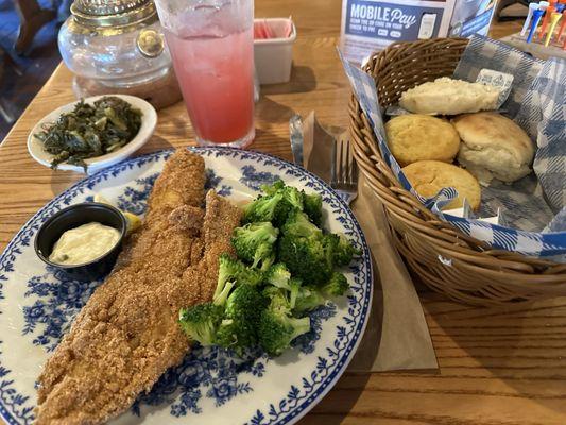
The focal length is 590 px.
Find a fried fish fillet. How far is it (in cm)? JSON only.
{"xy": [140, 303], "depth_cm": 40.5}
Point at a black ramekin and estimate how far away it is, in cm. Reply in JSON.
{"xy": [75, 221], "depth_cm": 47.3}
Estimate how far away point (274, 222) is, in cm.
45.6
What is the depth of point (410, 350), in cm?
40.3
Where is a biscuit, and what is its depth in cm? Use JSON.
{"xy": [449, 97], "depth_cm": 49.5}
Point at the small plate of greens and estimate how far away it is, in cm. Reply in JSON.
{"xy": [92, 133], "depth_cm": 53.6}
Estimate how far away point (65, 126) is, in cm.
53.8
